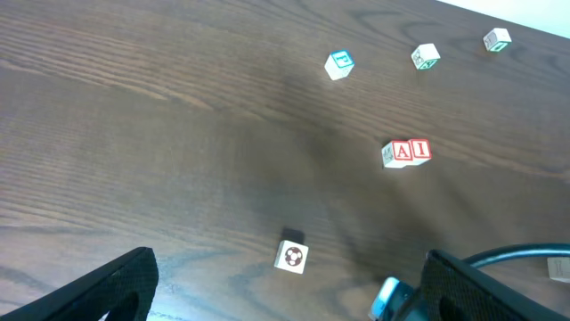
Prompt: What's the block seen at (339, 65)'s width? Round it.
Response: 4 cm.

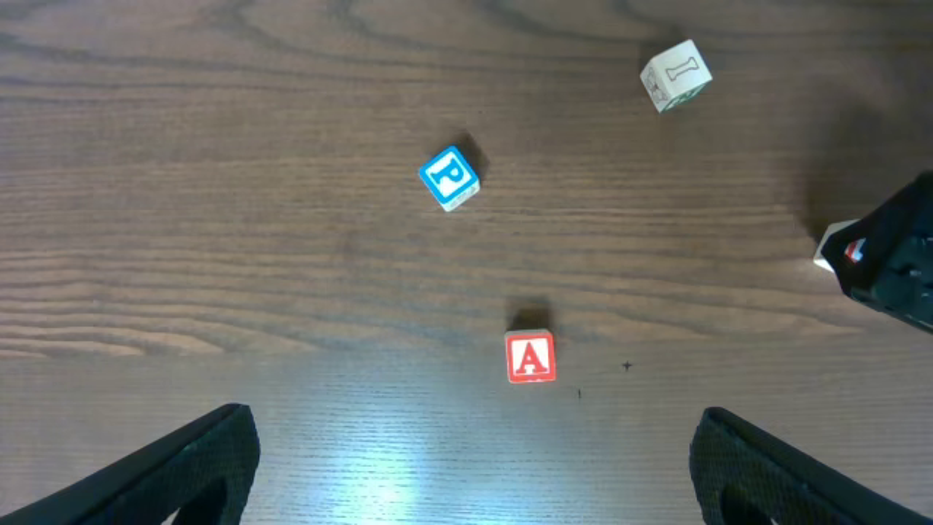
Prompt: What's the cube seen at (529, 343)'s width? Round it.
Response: 3 cm.

